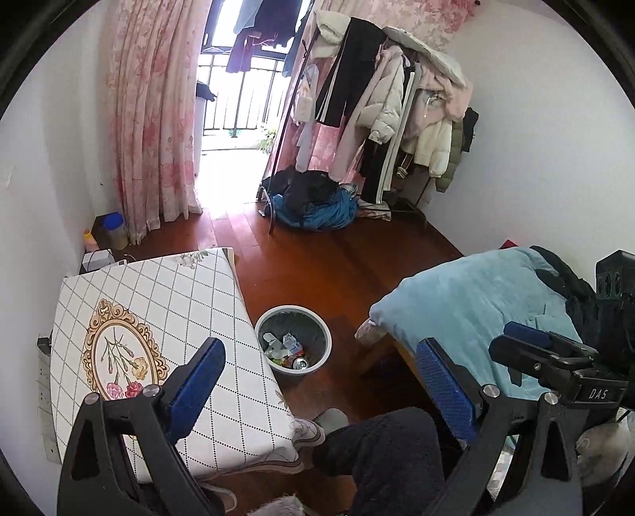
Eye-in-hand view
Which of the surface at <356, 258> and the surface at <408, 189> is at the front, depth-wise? surface at <356, 258>
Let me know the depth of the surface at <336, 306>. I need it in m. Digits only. 1.17
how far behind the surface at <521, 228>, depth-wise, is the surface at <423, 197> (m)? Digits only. 0.67
